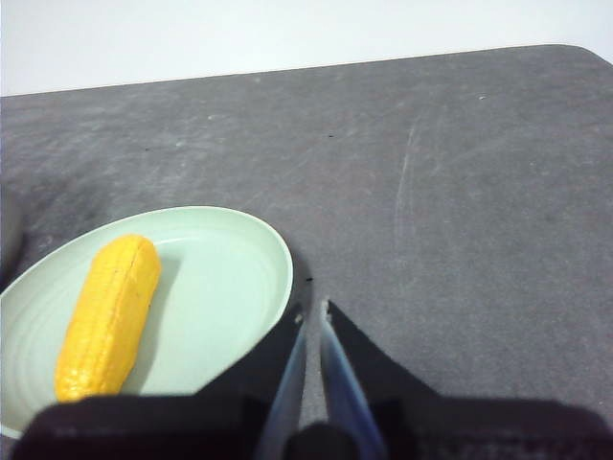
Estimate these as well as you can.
camera-nearest of the surface at [300, 165] and the plate seen at [231, 278]: the plate seen at [231, 278]
the surface at [425, 379] depth (from camera): 236mm
the surface at [318, 377] z distance from camera: 246mm
the surface at [267, 165] z distance from camera: 463mm
the surface at [60, 167] distance from lens: 518mm
estimated depth of the surface at [216, 42]: 736mm
camera depth of the surface at [261, 442]: 67mm
